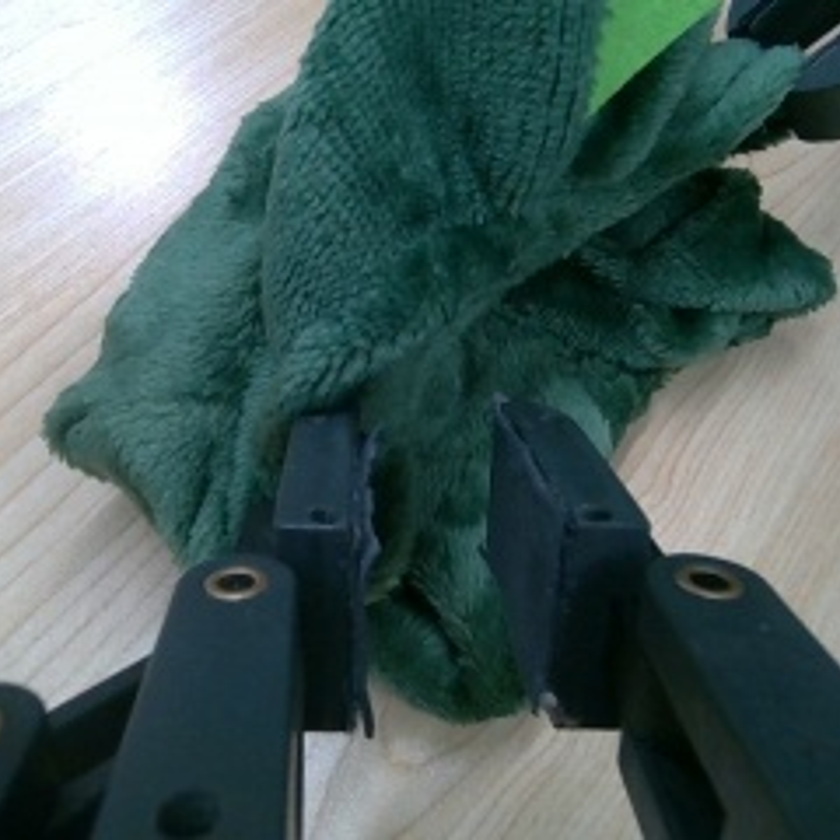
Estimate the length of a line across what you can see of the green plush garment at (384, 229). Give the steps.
Physical span ≈ 10.6 cm
Edge pixels: (242, 124), (634, 412)
Apparent span = √((634 − 242)² + (412 − 124)²) = 486 px
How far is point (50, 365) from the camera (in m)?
0.191
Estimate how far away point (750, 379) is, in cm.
18.8
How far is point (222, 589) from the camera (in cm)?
6.9
